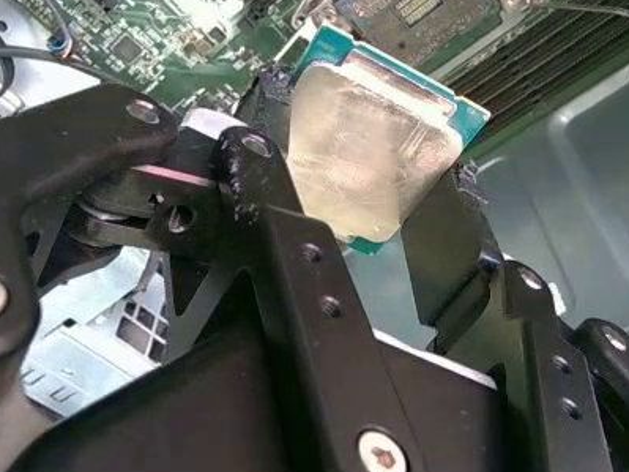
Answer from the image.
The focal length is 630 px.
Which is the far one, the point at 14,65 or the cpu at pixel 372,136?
The point at 14,65.
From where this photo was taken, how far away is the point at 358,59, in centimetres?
13.4 cm.
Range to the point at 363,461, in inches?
2.5 in.
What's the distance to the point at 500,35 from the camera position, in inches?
11.4 in.
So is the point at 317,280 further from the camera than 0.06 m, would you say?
Yep.
